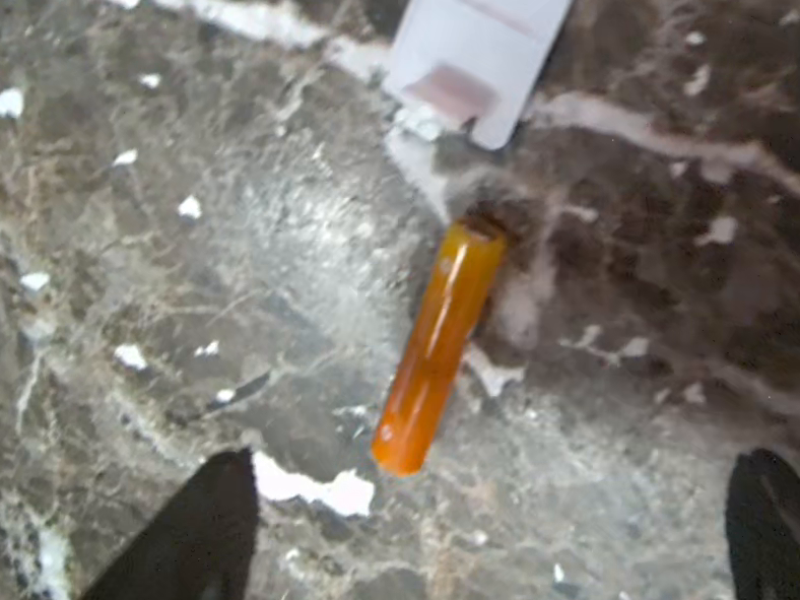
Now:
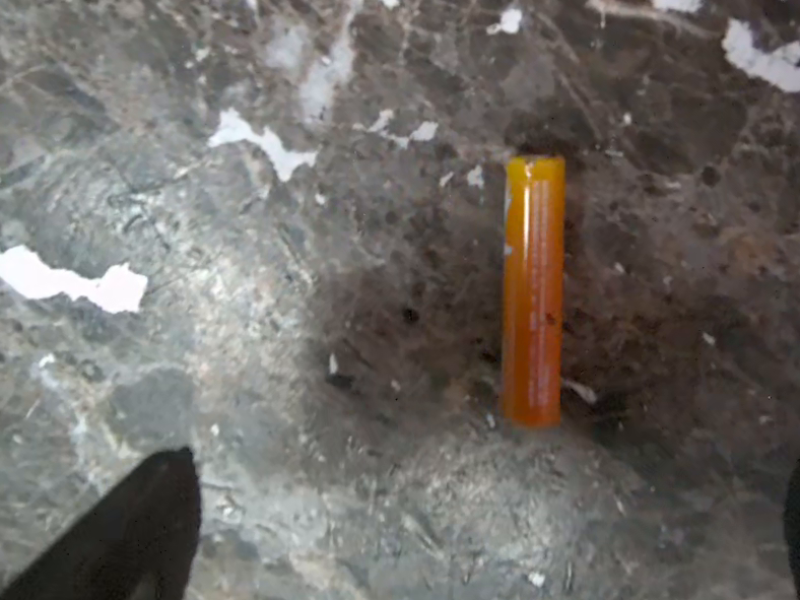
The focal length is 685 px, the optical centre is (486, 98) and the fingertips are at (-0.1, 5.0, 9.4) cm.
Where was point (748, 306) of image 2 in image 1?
out of view
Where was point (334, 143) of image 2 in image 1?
[541, 359]
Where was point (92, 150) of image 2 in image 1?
[312, 367]
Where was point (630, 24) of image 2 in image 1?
out of view
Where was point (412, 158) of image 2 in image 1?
[624, 374]
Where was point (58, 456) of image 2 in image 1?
out of view
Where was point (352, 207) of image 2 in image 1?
[564, 422]
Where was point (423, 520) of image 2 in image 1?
out of view
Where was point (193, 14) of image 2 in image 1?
[391, 237]
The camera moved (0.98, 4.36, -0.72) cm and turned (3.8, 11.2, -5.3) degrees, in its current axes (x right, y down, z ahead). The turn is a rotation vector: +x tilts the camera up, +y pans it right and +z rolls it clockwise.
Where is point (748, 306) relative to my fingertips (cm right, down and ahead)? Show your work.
Same point in image 1: out of view, so can't triangulate
Depth by eye: about 12.4 cm
Right of the camera: about 4.7 cm
Down from the camera: about 3.5 cm
Offset = (right, down, depth) - fingertips = (4.7, 3.5, 12.4) - (-0.1, 5.0, 9.4) = (4.8, -1.5, 3.0) cm
If I closed now, would that point be between the fingertips? no
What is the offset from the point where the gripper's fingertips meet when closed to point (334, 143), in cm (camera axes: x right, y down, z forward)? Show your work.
Same point in image 1: (541, 359)
Lens distortion: small
Without the rotation = (541, 359) rotated by (-3.8, -11.2, 5.3) degrees = (379, 412)
Parallax in y = 412 - 143 = 269 px
Pixels from centre = 412 - 98 = 314 px
Depth = (focal length * move down - pixels from centre * move ahead) / parallax = (685 * 4.36 - 314 * (-0.72)) / 269 = (2986.6 - (-226.08)) / 269 = 3212.68 / 269 = 11.9 cm
Right of the camera = (x - centre x) * depth / focal length = (334 - 486) * 11.9 / 685 = -2.6 cm
Down from the camera = (y - centre y) * depth / focal length = (143 - 98) * 11.9 / 685 = 0.8 cm
Offset = (right, down, depth) - fingertips = (-2.6, 0.8, 11.9) - (-0.1, 5.0, 9.4) = (-2.5, -4.2, 2.5) cm
If I closed now, would that point be between the fingertips? no
